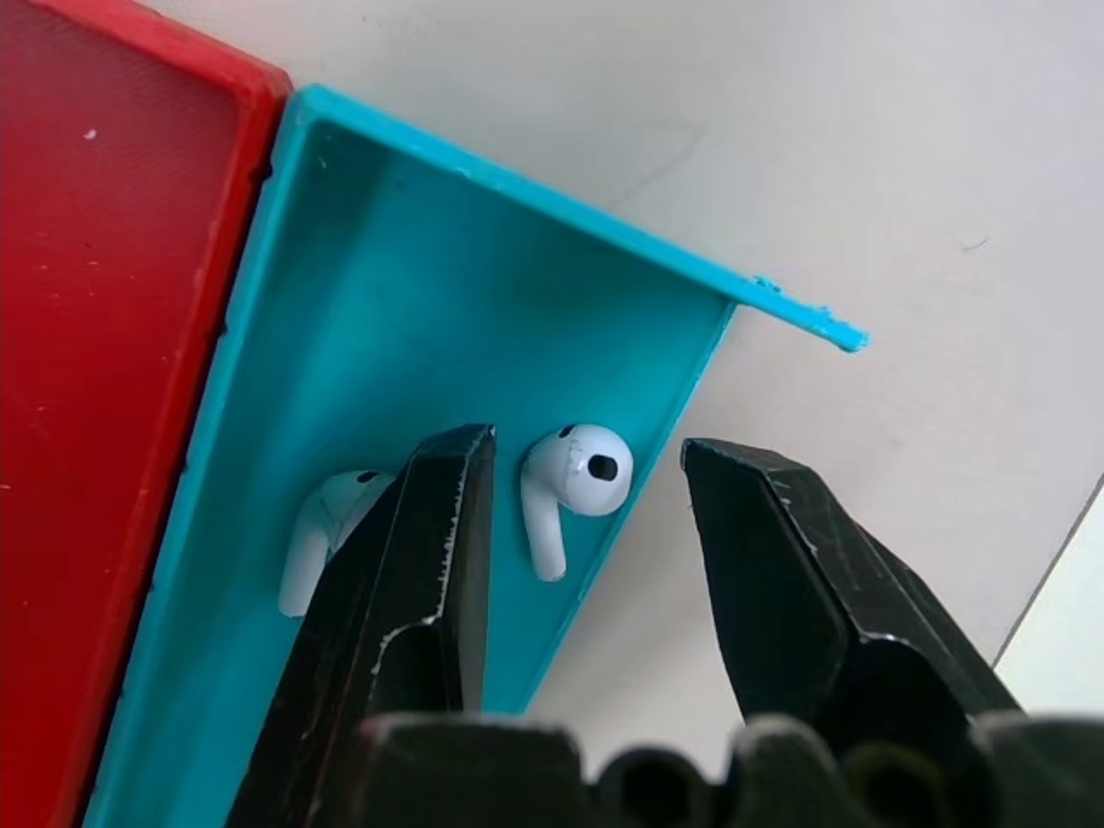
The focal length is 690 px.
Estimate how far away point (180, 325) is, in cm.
9.9
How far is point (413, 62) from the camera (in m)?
0.095
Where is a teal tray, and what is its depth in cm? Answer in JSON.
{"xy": [423, 292], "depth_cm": 10.8}
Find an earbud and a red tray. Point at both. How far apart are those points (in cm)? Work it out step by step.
Earbud: pixel (580, 466), depth ≈ 10.9 cm
Red tray: pixel (140, 125), depth ≈ 8.8 cm
Gap across the image ≈ 7.4 cm
Depth gap = 10.9 - 8.8 = 2.1 cm
Total distance = √(gap across the image² + depth gap²) = √(7.4² + 2.1²) = 7.7 cm
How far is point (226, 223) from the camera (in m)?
0.085
